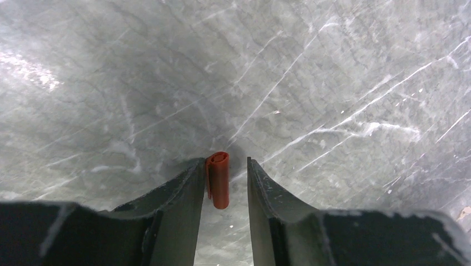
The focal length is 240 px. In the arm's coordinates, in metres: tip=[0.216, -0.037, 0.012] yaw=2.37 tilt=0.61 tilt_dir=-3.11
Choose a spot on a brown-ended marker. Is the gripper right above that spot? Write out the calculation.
Brown-ended marker: pixel (218, 160)
Where the gripper would land: (224, 161)
Offset right in the image ≈ -0.003 m
Offset up in the image ≈ 0.000 m
Image right, in the arm's axes = (cos(yaw), sin(yaw)) = (cos(2.37), sin(2.37)) = (-0.717, 0.697)
Image up, in the arm's axes = (-sin(yaw), cos(yaw)) = (-0.697, -0.717)
Move = offset right × image right + offset up × image up = -0.003 × (-0.717, 0.697) + 0.000 × (-0.697, -0.717) = (0.002, -0.002) m
New position = tip + move = (0.216, -0.037) + (0.002, -0.002) = (0.218, -0.039) m
Length of the move = √(0.002² + (-0.002)²) = 0.003 m
Lined up (within 0.02 m)? 0.003 < 0.02, so yes
